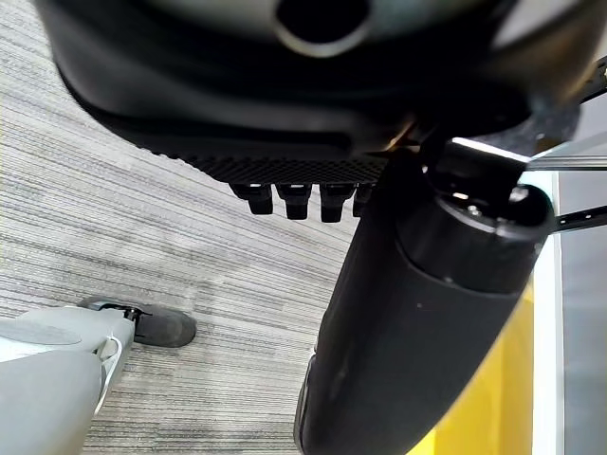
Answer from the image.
Would you say the point at x=454, y=277 lies more than 34 millimetres from where the camera is?
A) No
B) Yes
B
what depth is the point at x=331, y=330 at
A) 101 millimetres
B) 53 millimetres
A
Quick one: the point at x=457, y=327 or the point at x=178, y=263, which is farther out from the camera?
A) the point at x=457, y=327
B) the point at x=178, y=263
B
Is the point at x=448, y=164 nearer than 87 millimetres to the camera or not?
A) No
B) Yes
B
What distance separates the point at x=300, y=251 from the point at x=178, y=263?
A) 166 millimetres
B) 268 millimetres
B
Estimate how far from the lens the point at x=455, y=365 is.
A) 85 millimetres
B) 18 millimetres
C) 186 millimetres
D) 39 millimetres
A
